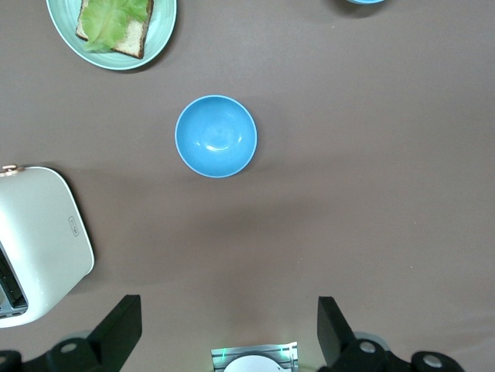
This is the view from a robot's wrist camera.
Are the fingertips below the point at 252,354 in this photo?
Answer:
no
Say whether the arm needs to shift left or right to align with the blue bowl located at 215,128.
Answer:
left
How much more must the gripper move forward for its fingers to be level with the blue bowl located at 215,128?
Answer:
approximately 370 mm
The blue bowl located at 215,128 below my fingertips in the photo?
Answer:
no
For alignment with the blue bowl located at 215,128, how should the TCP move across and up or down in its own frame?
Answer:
left: 50 mm, up: 136 mm
